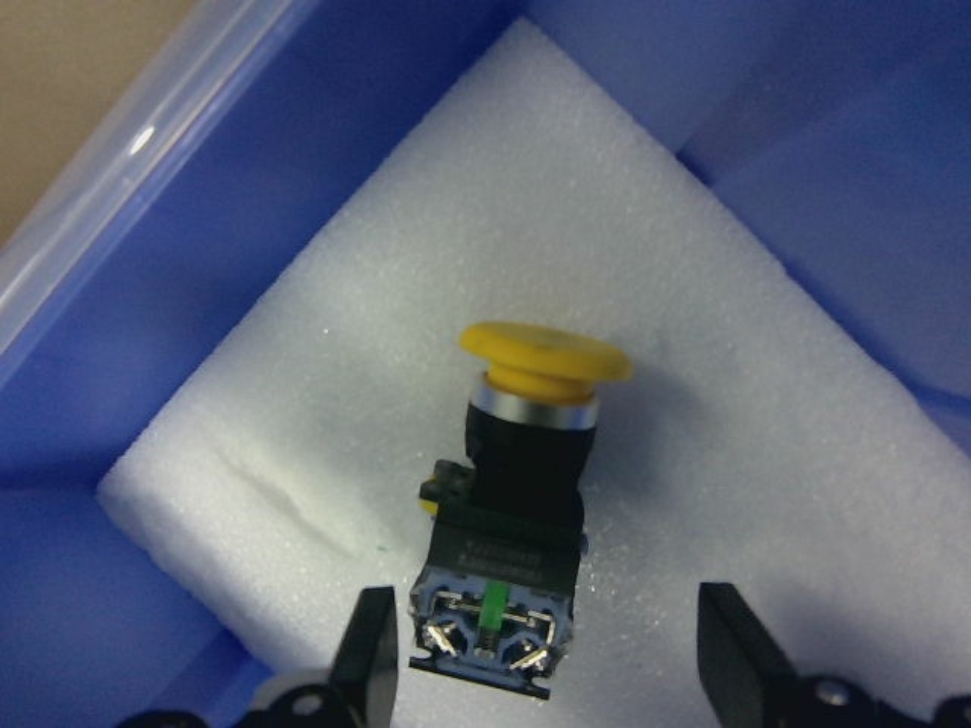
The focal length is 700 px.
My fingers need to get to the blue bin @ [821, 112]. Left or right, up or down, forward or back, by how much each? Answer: Head 3.5 cm right, 10.0 cm up and 4.9 cm back.
